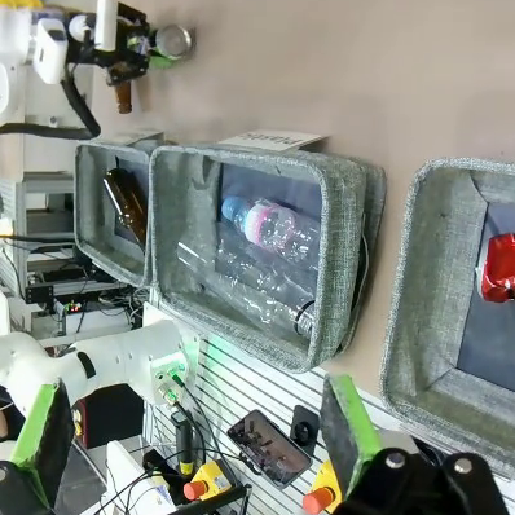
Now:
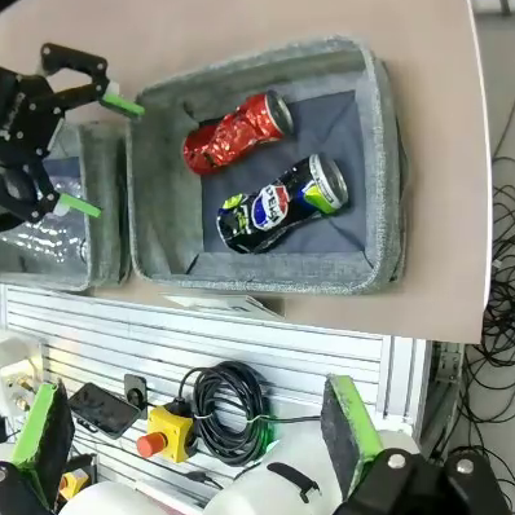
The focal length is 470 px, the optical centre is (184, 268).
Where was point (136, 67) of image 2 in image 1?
[394, 82]
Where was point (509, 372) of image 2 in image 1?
out of view
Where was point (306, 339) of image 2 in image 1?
hidden
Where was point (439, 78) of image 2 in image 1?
out of view
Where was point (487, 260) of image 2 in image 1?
out of view
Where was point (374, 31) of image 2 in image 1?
out of view
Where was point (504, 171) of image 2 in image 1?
out of view
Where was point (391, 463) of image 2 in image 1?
on the gripper
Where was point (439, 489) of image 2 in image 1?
on the gripper
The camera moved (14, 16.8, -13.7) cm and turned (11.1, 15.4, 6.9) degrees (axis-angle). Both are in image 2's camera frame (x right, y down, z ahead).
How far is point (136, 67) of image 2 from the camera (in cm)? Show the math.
Same point in image 1: (394, 82)
Lens distortion: too large to triangulate
Estimated depth ~ 62.6 cm
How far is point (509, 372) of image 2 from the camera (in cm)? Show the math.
Same point in image 1: out of view, so can't triangulate
Estimated depth ~ 104.4 cm
